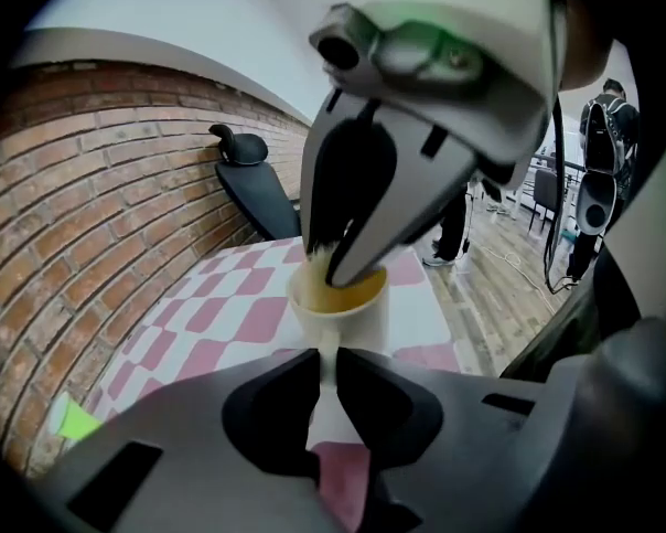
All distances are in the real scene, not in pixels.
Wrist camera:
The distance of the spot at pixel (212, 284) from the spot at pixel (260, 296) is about 17.2 cm.
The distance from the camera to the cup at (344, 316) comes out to 11.0 cm.
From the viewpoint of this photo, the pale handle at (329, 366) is 9.9 cm away.
